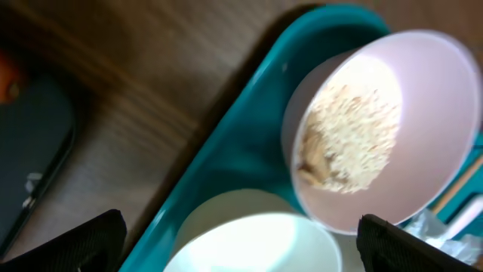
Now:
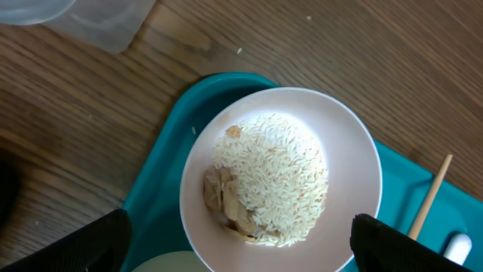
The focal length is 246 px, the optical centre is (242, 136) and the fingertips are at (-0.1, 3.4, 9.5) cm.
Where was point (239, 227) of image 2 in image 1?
[317, 171]
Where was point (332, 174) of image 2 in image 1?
[403, 130]
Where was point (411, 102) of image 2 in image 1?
out of view
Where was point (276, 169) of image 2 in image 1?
[358, 119]
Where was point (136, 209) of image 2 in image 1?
[218, 146]
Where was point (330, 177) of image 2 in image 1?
[401, 133]
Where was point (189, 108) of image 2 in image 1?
[291, 42]
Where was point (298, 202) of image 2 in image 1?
[369, 153]
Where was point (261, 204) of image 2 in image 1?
[339, 152]
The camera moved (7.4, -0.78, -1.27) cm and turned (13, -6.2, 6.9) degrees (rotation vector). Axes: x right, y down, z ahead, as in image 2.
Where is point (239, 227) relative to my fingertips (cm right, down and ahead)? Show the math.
In image 1: (317, 171)
Lens distortion: small
Corrected for the turn = (317, 171) rotated by (-13, 6.2, -6.9) degrees = (360, 221)
Parallax in x = 360 − 239 = 121 px
Pixels from centre = 360 − 242 = 118 px
Depth = (focal length × move right − pixels from centre × move ahead) / parallax = (246 × 7.4 − 118 × (-1.27)) / 121 = (1820.4 − (-149.86)) / 121 = 1970.26 / 121 = 16.3 cm
Right of the camera = (x − centre x) × depth / focal length = (239 − 242) × 16.3 / 246 = -0.2 cm
Down from the camera = (y − centre y) × depth / focal length = (227 − 136) × 16.3 / 246 = 6.0 cm
From the fingertips = (right, down, depth) − fingertips = (-0.2, 6.0, 16.3) − (-0.1, 3.4, 9.5) = (-0.1, 2.6, 6.8) cm
If I closed now, would that point be between the fingertips? no
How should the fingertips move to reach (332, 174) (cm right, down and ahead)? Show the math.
In image 1: (403, 130)
Lens distortion: small
Corrected for the turn = (403, 130) rotated by (-13, 6.2, -6.9) degrees = (448, 165)
Parallax in x = 448 − 332 = 116 px
Pixels from centre = 448 − 242 = 206 px
Depth = (focal length × move right − pixels from centre × move ahead) / parallax = (246 × 7.4 − 206 × (-1.27)) / 116 = (1820.4 − (-261.62)) / 116 = 2082.02 / 116 = 17.9 cm
Right of the camera = (x − centre x) × depth / focal length = (332 − 242) × 17.9 / 246 = 6.5 cm
Down from the camera = (y − centre y) × depth / focal length = (174 − 136) × 17.9 / 246 = 2.8 cm
From the fingertips = (right, down, depth) − fingertips = (6.5, 2.8, 17.9) − (-0.1, 3.4, 9.5) = (6.6, -0.6, 8.4) cm
If I closed now, would that point be between the fingertips? no
